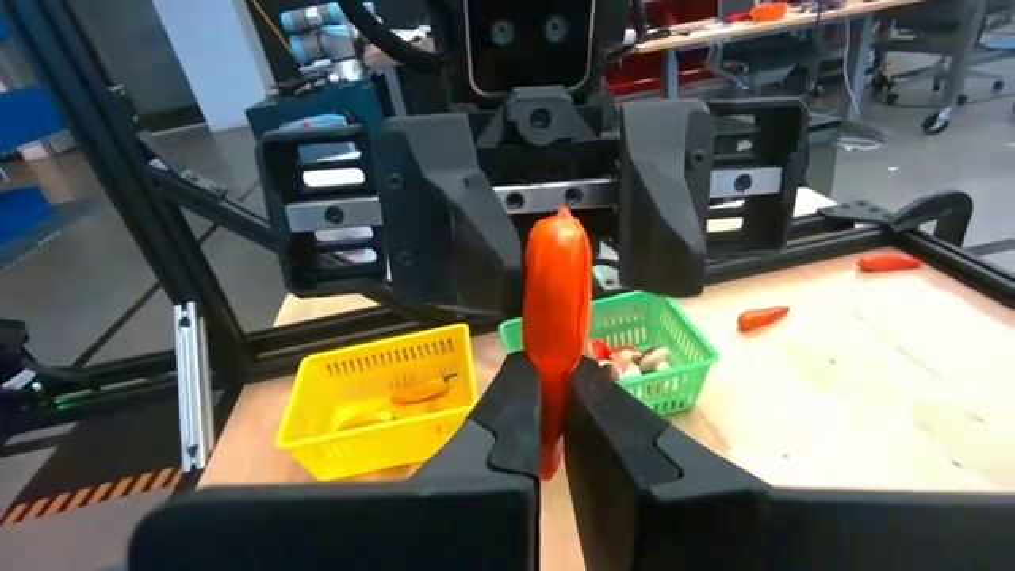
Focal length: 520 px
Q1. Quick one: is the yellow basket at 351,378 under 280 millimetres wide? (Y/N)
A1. Y

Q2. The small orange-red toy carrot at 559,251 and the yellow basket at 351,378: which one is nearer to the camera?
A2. the small orange-red toy carrot

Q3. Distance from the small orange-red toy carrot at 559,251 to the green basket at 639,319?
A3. 393 millimetres

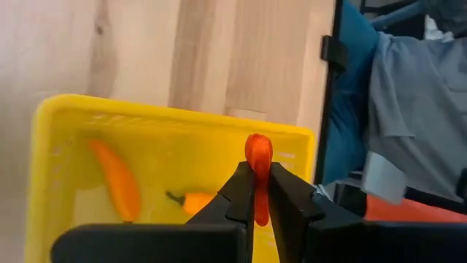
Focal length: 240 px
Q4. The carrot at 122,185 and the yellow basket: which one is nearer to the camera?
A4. the carrot

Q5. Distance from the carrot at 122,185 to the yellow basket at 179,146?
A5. 43 millimetres

